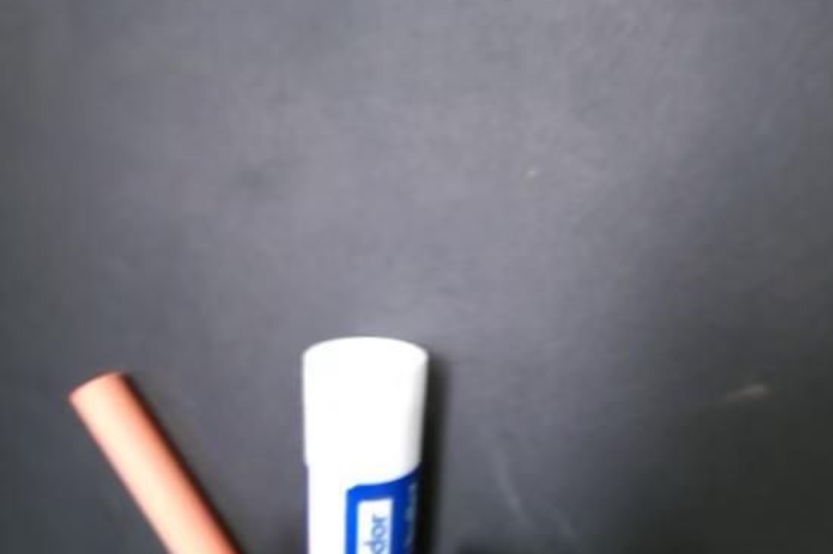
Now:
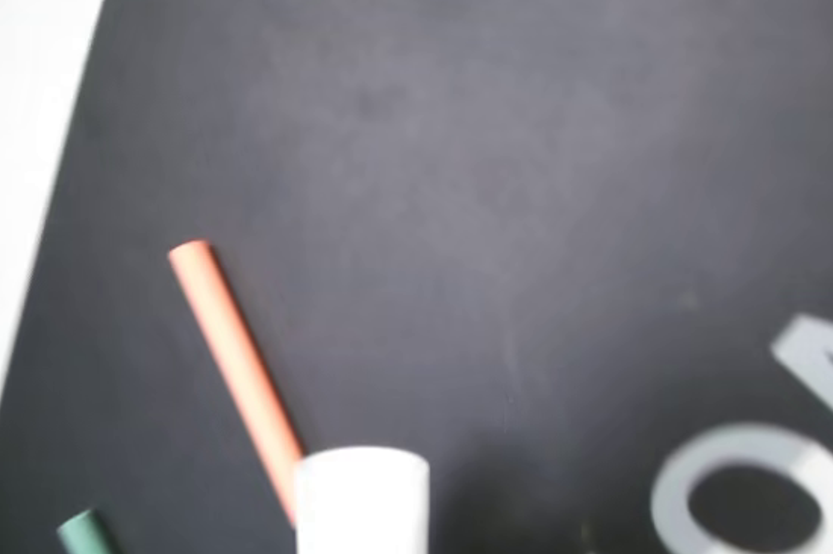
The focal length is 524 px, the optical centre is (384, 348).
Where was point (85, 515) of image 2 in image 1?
out of view
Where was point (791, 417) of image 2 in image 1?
out of view
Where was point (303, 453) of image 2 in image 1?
out of view
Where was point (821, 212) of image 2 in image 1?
out of view
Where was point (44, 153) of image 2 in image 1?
out of view
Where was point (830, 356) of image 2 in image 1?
out of view
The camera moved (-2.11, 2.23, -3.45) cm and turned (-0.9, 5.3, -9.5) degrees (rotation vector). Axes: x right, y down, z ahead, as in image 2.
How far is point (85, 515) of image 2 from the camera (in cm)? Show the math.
Same point in image 1: out of view, so can't triangulate
Estimated depth ~ 17.3 cm
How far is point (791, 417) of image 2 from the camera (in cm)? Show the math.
Same point in image 1: out of view, so can't triangulate
Estimated depth ~ 10.6 cm
